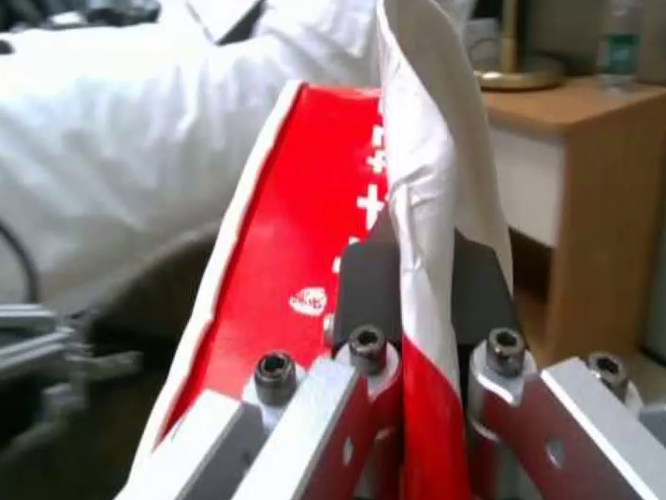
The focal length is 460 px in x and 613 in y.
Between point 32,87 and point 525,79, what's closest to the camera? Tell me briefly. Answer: Point 32,87.
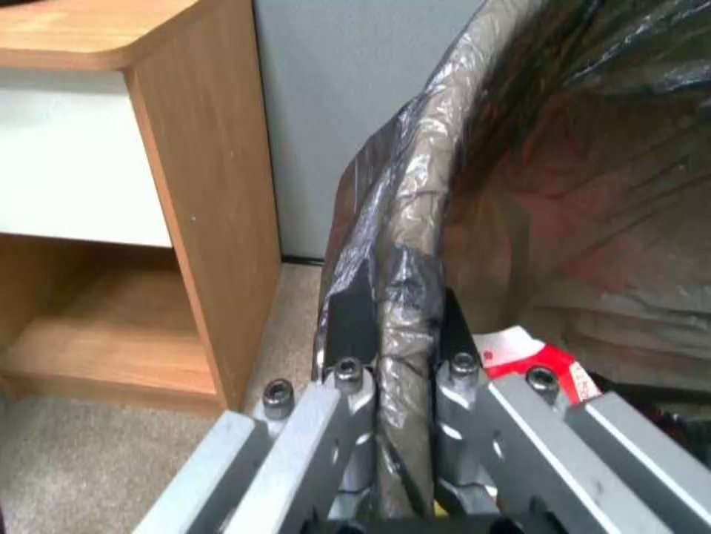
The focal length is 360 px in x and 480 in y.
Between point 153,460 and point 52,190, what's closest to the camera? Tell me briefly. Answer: Point 52,190.
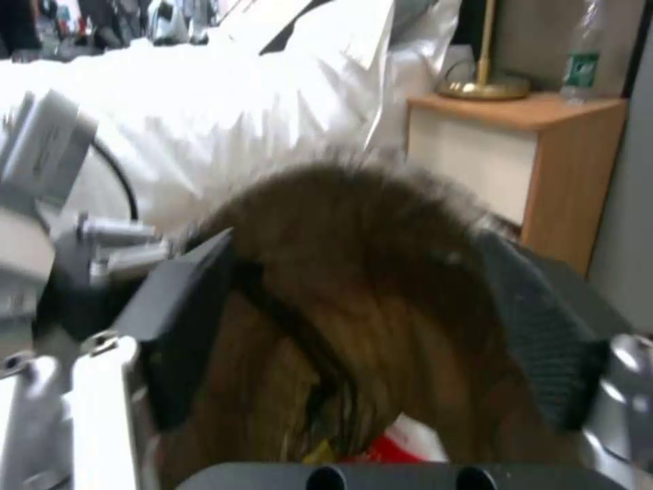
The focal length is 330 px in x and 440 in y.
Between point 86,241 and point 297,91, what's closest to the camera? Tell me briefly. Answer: Point 86,241.
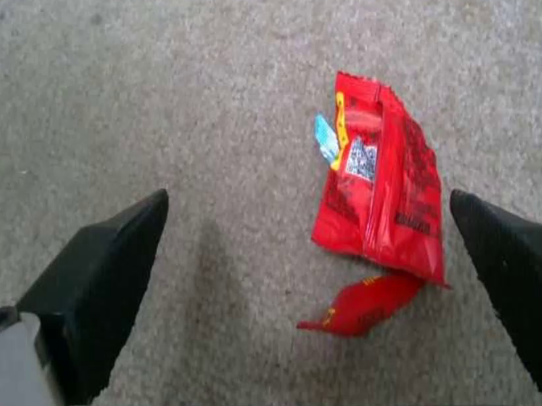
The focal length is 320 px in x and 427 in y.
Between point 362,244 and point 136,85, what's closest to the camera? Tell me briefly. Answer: Point 362,244.
